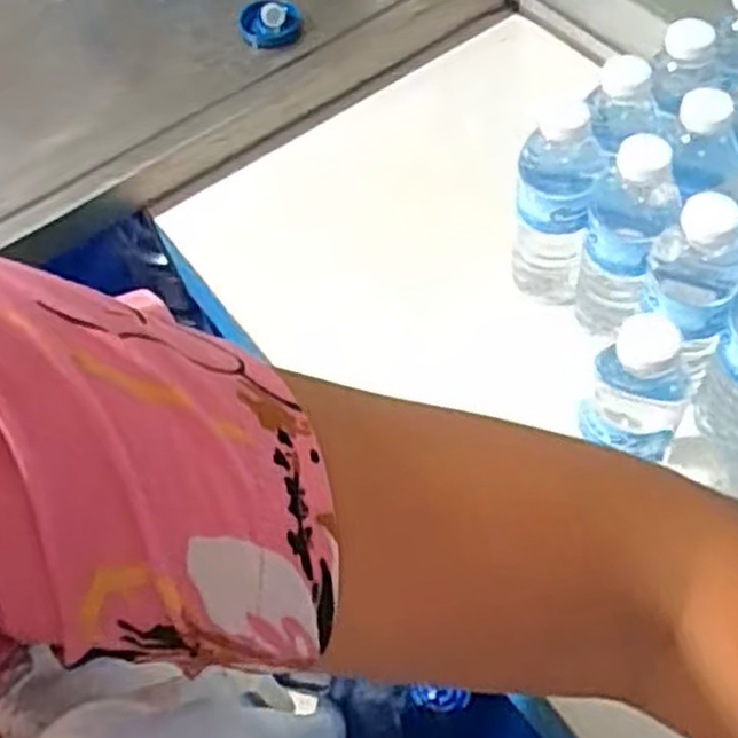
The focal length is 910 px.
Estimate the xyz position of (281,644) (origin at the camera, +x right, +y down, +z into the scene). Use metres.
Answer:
(-0.021, 0.065, 0.222)

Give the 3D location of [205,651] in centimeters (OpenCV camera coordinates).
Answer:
(-3.8, 6.5, 21.7)

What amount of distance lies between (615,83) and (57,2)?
62.5cm

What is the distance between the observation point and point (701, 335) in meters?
0.556

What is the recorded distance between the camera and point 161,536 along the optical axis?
198 millimetres

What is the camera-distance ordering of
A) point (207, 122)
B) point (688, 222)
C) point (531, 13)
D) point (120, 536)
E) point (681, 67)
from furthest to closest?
point (531, 13) → point (207, 122) → point (681, 67) → point (688, 222) → point (120, 536)

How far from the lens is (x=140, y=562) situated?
19.7cm

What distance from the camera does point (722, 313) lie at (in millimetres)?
539

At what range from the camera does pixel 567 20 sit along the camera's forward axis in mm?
882

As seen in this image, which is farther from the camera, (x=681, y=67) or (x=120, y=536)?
(x=681, y=67)

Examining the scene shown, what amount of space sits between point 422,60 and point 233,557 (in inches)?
28.76

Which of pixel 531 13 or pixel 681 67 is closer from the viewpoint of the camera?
pixel 681 67

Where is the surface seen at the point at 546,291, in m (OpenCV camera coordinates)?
(0.133, -0.059, 0.675)

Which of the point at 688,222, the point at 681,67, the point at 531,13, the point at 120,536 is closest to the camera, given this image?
the point at 120,536

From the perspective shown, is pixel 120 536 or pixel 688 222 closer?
pixel 120 536

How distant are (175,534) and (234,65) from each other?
712mm

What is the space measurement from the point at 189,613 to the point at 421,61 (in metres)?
0.737

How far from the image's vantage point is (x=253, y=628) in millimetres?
215

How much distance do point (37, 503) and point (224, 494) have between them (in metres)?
0.040

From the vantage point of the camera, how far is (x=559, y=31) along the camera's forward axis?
0.896 meters

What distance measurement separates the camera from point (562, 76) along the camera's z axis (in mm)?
897

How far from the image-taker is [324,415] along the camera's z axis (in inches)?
9.74

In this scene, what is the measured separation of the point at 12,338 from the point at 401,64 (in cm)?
71.9
